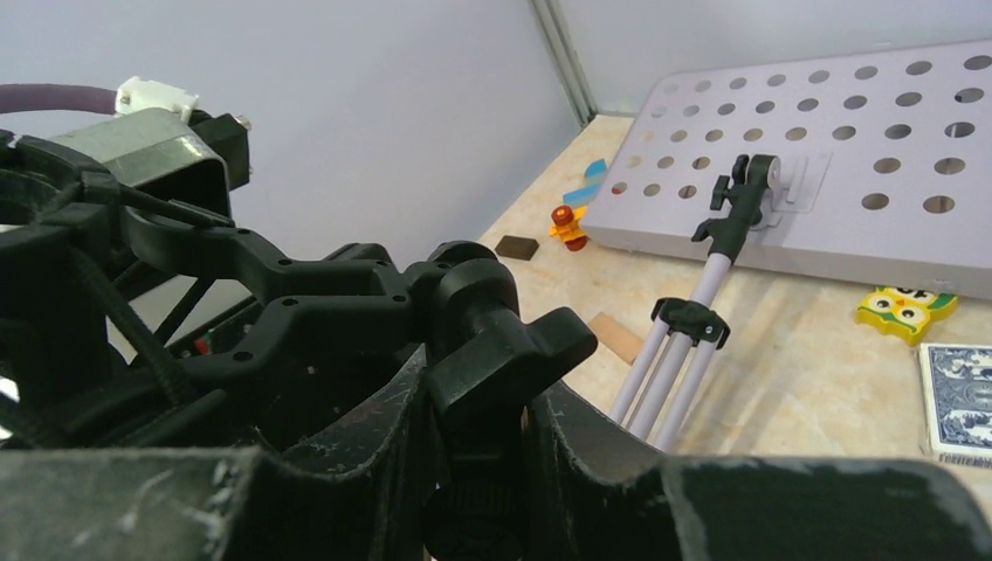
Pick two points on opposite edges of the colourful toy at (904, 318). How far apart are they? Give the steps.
Physical span ≈ 4.3 cm
Edges: (902, 338), (909, 289)
Apparent span = √((909 − 902)² + (338 − 289)²) = 49 px
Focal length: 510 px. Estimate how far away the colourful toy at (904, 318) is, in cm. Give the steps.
Depth = focal length × physical span / apparent span = 510 × 4.3 / 49 = 44.8 cm
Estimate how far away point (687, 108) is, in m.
0.631
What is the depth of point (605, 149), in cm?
80.0
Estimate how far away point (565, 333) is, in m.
0.100
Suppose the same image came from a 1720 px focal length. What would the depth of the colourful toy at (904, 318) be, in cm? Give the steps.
Depth = focal length × physical span / apparent span = 1720 × 4.3 / 49 = 150.9 cm
